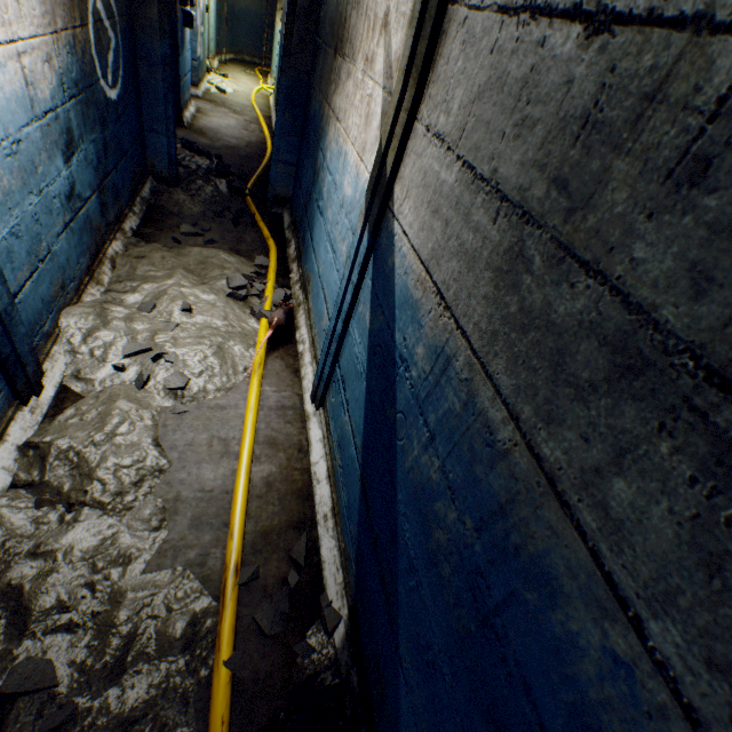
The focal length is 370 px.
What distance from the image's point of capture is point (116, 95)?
3.18 metres

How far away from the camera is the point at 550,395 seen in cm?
74

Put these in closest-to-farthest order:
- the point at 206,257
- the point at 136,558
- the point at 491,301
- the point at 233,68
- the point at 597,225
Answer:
the point at 597,225, the point at 491,301, the point at 136,558, the point at 206,257, the point at 233,68

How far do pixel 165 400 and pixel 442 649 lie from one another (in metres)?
2.15

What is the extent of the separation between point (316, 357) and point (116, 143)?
2.68 m

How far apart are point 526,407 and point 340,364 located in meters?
1.50

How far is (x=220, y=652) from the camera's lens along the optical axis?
1.57m

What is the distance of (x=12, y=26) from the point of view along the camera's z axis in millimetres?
1759

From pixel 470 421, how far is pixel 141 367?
91.7 inches

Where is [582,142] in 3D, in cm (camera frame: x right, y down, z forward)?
(42, -43, 70)

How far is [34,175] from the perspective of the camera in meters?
2.03

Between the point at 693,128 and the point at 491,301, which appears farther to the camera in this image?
the point at 491,301

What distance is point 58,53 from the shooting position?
7.22ft

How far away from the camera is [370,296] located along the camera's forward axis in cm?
179

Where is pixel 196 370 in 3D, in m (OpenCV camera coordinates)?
(-1.19, 0.03, 2.57)

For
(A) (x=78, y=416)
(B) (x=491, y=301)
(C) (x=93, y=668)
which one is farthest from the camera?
(A) (x=78, y=416)

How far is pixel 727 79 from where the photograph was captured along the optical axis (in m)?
0.49

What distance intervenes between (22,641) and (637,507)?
7.12ft

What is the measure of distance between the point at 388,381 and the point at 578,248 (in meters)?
0.92

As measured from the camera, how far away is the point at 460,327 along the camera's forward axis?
1055 millimetres

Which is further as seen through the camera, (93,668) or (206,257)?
(206,257)

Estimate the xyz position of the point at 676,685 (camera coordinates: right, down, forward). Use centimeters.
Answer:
(43, 45, 51)

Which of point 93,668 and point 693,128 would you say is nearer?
point 693,128
